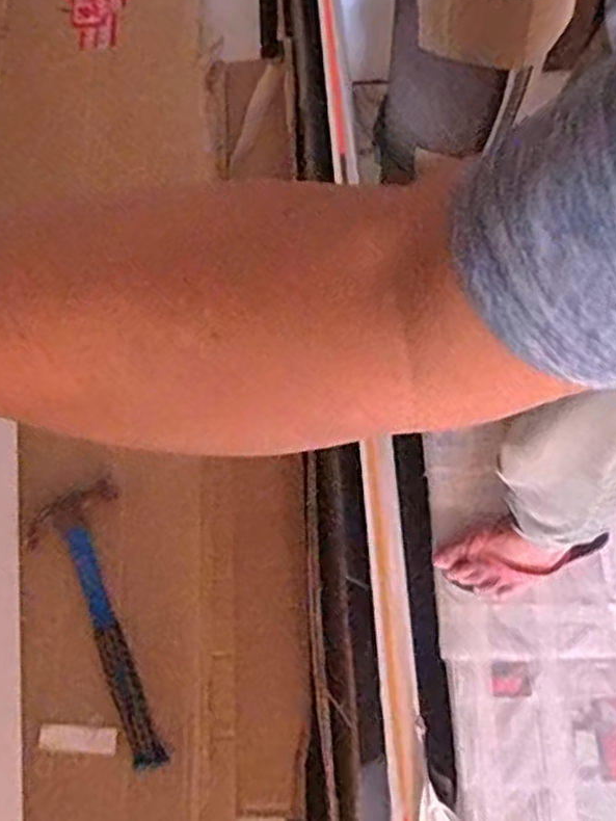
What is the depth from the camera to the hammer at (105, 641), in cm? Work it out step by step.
Opposite edges: (78, 487), (137, 770)
True span across the line of sight ≈ 29.1 cm
Span in the image = √((137 - 78)² + (770 - 487)²) = 289 px
Focal length ≈ 760 px
Distance = focal length · true span / span in the image = 760 · 29.1 / 289 = 76.5 cm
